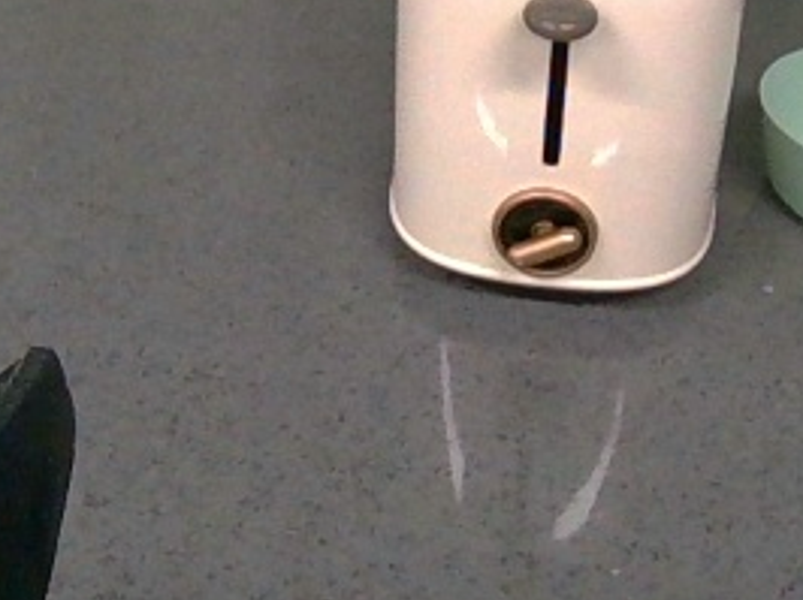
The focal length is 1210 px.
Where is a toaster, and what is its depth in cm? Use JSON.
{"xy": [572, 1], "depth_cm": 38.7}
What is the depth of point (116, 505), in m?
0.389
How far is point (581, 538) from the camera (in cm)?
38.2
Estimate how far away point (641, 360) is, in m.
0.453
